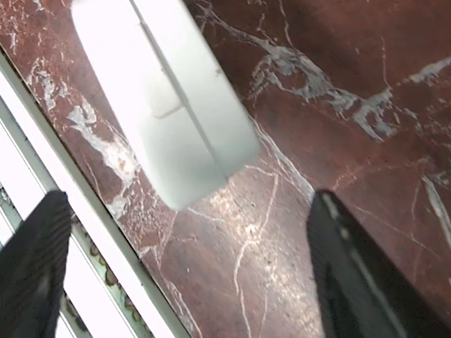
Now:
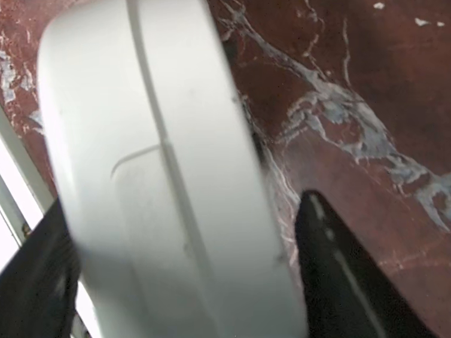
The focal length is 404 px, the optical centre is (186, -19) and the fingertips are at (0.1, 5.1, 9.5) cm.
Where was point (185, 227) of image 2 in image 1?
[160, 61]
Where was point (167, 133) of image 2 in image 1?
[144, 19]
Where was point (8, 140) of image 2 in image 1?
[51, 139]
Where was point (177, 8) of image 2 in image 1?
out of view
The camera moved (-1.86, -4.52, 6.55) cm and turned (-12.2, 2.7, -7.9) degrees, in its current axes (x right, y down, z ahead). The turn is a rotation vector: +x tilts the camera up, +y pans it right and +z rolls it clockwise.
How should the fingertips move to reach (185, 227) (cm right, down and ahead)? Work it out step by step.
Match in image 1: (160, 61)
Lens distortion: small
Without the rotation = (160, 61) rotated by (12.2, -2.7, 7.9) degrees = (137, -31)
Shift in y = -31 − 227 = -258 px
Pixels from centre = -31 − (-19) = -12 px
Depth = (focal length × move down − pixels from centre × move ahead) ÷ shift = (404 × (-4.52) − (-12) × 6.55) ÷ (-258) = (-1826.08 − (-78.6)) ÷ (-258) = -1747.48 ÷ (-258) = 6.8 cm
Right of the camera ≈ 0.0 cm
Down from the camera ≈ 3.9 cm
From the fingertips = (right, down, depth) − fingertips = (0.0, 3.9, 6.8) − (0.1, 5.1, 9.5) = (-0.1, -1.2, -2.7) cm
If I closed now, would that point be between the fingertips? no
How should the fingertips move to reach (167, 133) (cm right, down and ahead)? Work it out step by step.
Match in image 1: (144, 19)
Lens distortion: small
Without the rotation = (144, 19) rotated by (12.2, -2.7, 7.9) degrees = (126, -75)
Shift in y = -75 − 133 = -208 px
Pixels from centre = -75 − (-19) = -56 px
Depth = (focal length × move down − pixels from centre × move ahead) ÷ shift = (404 × (-4.52) − (-56) × 6.55) ÷ (-208) = (-1826.08 − (-366.8)) ÷ (-208) = -1459.28 ÷ (-208) = 7.0 cm
Right of the camera = (x − centre x) × depth ÷ focal length = (167 − 186) × 7.0 ÷ 404 = -0.3 cm
Down from the camera = (y − centre y) × depth ÷ focal length = (133 − (-19)) × 7.0 ÷ 404 = 2.6 cm
From the fingertips = (right, down, depth) − fingertips = (-0.3, 2.6, 7.0) − (0.1, 5.1, 9.5) = (-0.4, -2.5, -2.5) cm
If I closed now, would that point be between the fingertips? no
